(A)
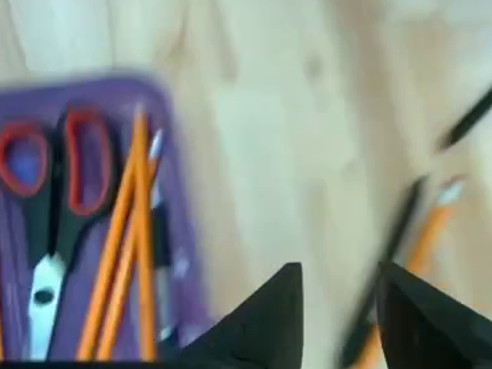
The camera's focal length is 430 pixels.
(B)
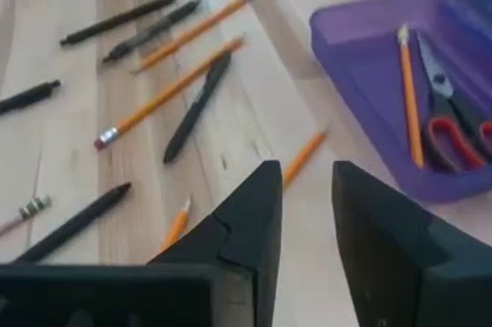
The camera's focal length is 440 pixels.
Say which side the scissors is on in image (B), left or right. right
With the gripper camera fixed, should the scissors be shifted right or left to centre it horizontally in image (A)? right
